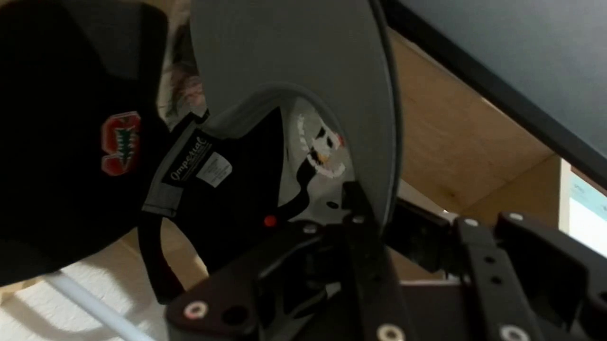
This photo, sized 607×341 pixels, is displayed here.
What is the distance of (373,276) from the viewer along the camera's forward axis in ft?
0.29

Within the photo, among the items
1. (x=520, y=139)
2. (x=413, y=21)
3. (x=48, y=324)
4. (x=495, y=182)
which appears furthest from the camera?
(x=495, y=182)

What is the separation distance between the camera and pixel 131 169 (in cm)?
29.9

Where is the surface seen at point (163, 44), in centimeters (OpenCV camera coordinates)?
(-12.7, -11.5, 31.2)

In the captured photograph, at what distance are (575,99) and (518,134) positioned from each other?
329mm

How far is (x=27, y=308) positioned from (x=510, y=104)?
50.6cm

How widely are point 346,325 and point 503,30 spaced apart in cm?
20.3

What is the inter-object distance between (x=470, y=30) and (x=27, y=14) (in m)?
0.27

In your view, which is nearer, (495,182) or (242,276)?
(242,276)

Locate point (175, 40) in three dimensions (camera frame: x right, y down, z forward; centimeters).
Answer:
(-12.8, -12.9, 34.2)

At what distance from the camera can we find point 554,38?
20.9 cm

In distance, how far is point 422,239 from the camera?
11.8 centimetres

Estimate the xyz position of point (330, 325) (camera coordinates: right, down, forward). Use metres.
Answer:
(0.006, 0.036, 0.082)

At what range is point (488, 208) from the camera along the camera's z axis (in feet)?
1.84

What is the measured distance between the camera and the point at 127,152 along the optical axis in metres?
0.29

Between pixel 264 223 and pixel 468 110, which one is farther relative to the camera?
pixel 468 110

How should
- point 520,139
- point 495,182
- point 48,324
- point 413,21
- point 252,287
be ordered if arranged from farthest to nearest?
point 495,182
point 520,139
point 48,324
point 413,21
point 252,287

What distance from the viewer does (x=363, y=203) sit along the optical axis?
0.14 m

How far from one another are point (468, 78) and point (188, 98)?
32.2 centimetres

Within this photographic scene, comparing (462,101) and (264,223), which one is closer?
(264,223)

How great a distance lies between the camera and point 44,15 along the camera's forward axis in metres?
0.22

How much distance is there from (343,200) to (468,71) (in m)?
0.12

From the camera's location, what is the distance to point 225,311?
0.09m
